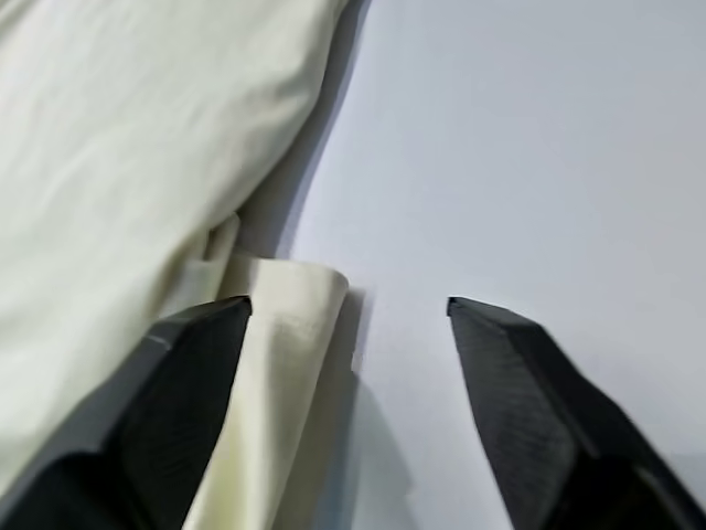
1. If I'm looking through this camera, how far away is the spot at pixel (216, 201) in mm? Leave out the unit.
122
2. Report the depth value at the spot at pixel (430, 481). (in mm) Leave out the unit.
89
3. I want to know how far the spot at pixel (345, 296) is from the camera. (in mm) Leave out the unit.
112
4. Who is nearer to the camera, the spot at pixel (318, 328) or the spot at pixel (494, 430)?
spot at pixel (494, 430)
